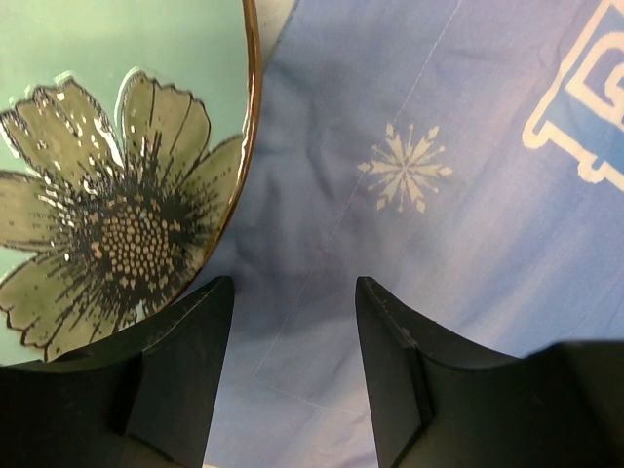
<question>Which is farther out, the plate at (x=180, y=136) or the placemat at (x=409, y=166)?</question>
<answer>the placemat</answer>
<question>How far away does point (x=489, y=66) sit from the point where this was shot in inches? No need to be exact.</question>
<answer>5 inches</answer>
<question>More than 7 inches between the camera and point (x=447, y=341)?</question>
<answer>no</answer>
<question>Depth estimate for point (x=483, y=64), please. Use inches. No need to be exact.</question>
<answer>5 inches</answer>
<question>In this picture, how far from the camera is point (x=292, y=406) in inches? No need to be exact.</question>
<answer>7 inches</answer>
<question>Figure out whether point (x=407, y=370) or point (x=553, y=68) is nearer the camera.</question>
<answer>point (x=407, y=370)</answer>
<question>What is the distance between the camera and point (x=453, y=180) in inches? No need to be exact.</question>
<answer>6 inches</answer>
